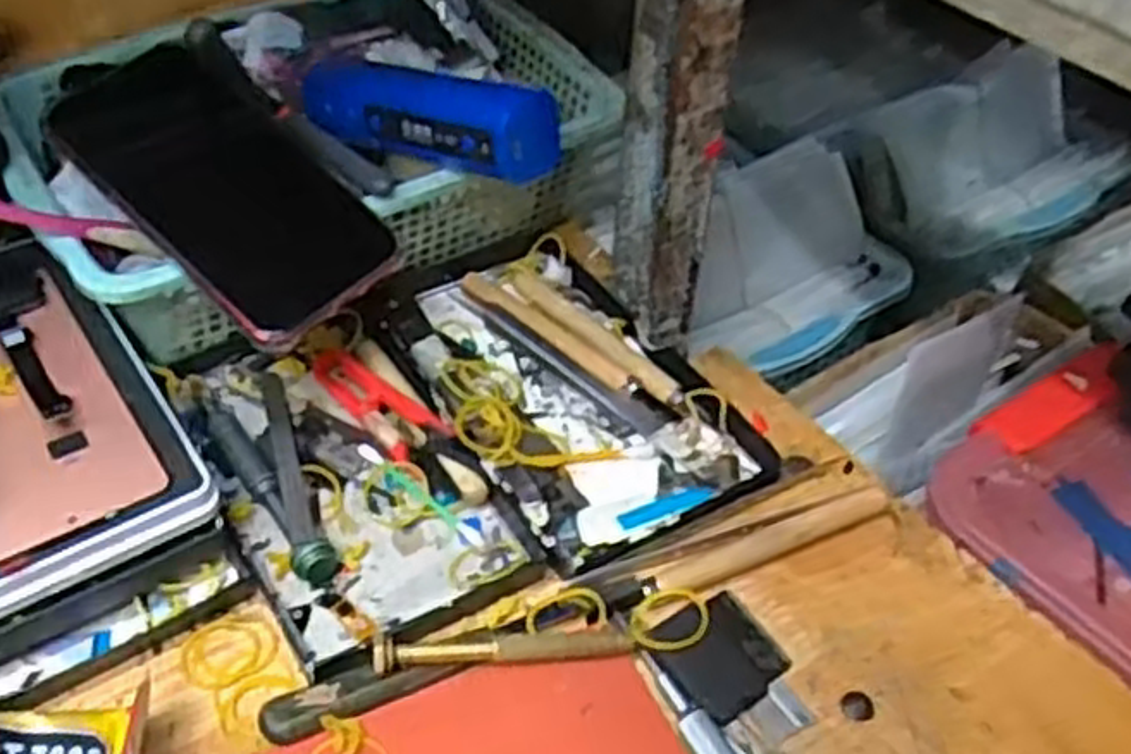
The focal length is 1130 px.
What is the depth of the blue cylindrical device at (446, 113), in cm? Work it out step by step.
Edge pixels: (301, 90), (560, 143)
True size across the view ≈ 11.4 cm
Size in the image = sqrt((560 - 301)^2 + (143 - 90)^2) = 264 px
Depth = focal length * true size / size in the image = 1130 * 11.4 / 264 = 48.8 cm
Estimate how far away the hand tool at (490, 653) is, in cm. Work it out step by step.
Edge pixels: (373, 657), (635, 643)
True size across the view ≈ 9.2 cm
Size in the image = sqrt((635 - 373)^2 + (657 - 643)^2) = 262 px
Depth = focal length * true size / size in the image = 1130 * 9.2 / 262 = 39.7 cm
